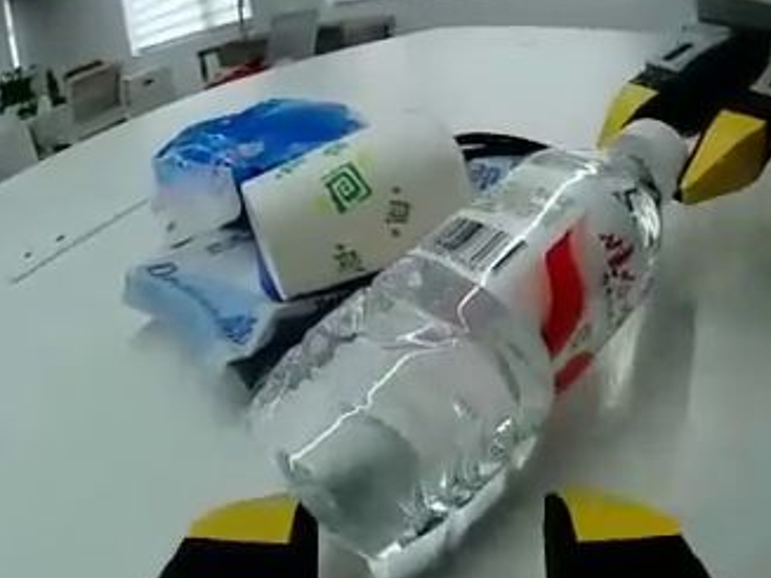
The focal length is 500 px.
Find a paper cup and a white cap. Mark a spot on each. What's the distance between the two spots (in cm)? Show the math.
Paper cup: at (345, 208), depth ≈ 18.9 cm
White cap: at (649, 140), depth ≈ 17.6 cm
Gap across the image ≈ 11.9 cm
Depth gap = 18.9 - 17.6 = 1.3 cm
Total distance = √(gap across the image² + depth gap²) = √(11.9² + 1.3²) = 12.0 cm
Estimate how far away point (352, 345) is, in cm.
10.8
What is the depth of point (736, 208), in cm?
29.1
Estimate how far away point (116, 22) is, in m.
3.59
